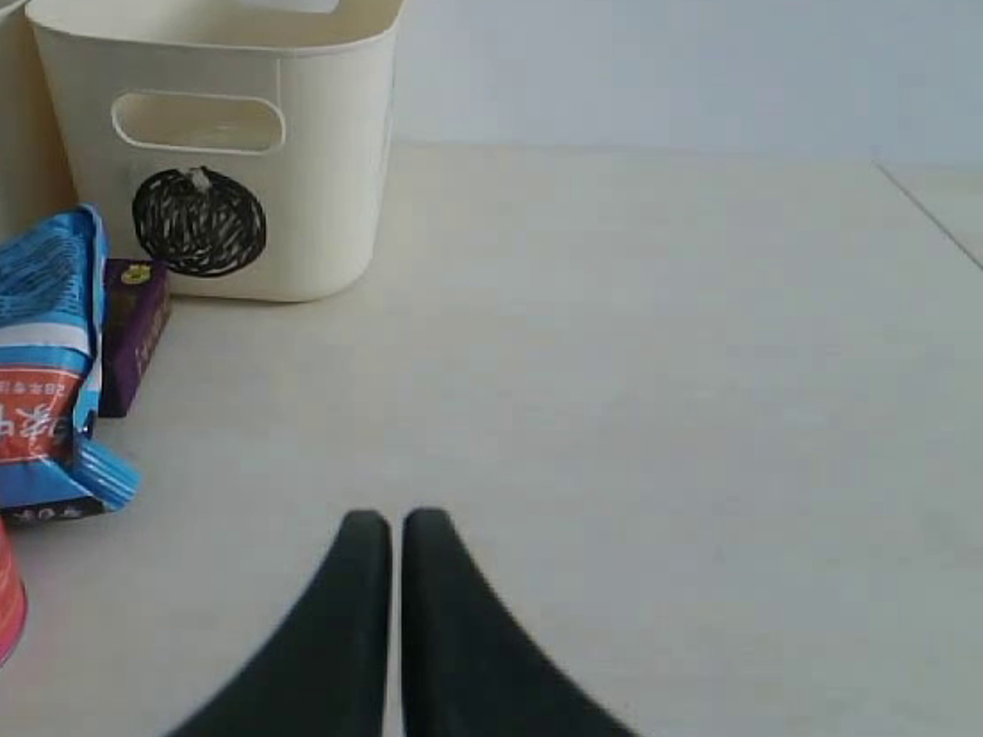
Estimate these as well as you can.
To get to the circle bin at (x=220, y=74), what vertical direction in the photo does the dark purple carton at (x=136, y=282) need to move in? up
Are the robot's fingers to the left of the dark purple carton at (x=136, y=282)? no
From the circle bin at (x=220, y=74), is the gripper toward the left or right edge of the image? right
